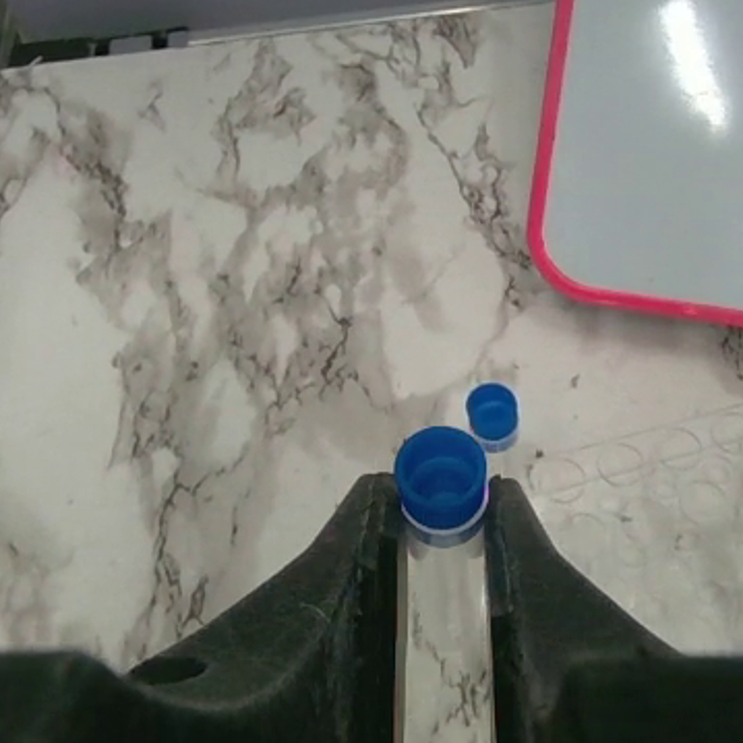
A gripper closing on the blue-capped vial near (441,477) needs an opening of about 1.3 cm.
